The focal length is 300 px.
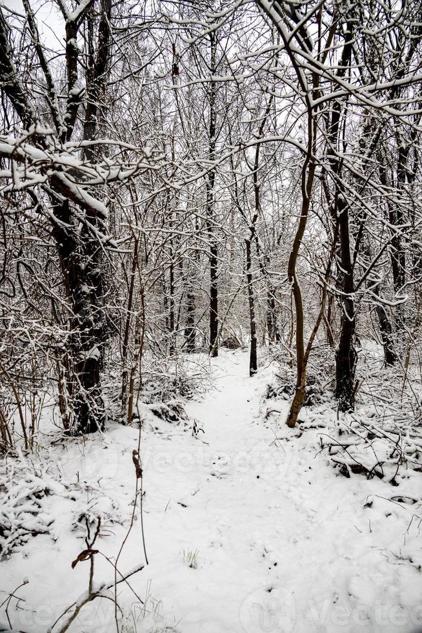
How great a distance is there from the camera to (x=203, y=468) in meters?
4.46

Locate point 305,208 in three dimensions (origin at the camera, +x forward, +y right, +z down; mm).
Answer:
(4355, 1376, -1574)

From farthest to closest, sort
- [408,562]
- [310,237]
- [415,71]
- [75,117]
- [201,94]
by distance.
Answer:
[201,94], [310,237], [75,117], [415,71], [408,562]

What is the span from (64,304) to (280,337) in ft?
19.2

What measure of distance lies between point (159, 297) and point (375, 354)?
22.3ft

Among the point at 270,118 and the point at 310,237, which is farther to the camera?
the point at 310,237

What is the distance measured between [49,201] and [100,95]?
72.3 inches

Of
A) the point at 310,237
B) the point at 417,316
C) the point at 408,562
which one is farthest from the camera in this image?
the point at 310,237

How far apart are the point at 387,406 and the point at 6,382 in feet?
16.6

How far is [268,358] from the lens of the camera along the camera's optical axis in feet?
34.2

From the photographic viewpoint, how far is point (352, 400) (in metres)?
5.07

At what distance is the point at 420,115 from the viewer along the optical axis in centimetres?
420

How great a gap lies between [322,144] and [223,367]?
823 cm

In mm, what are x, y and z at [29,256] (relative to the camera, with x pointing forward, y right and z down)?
(4461, -2709, -900)

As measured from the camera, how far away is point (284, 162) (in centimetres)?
650

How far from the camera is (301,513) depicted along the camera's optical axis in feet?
11.1

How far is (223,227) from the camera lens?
236 inches

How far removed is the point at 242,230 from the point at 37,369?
10.1 meters

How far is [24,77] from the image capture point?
3736 millimetres

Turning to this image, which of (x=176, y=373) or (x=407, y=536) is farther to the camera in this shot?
(x=176, y=373)

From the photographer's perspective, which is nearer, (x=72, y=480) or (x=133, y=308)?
(x=72, y=480)

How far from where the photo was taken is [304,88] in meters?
3.46

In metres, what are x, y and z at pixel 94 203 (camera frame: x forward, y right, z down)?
(3.38, -1.32, -1.27)
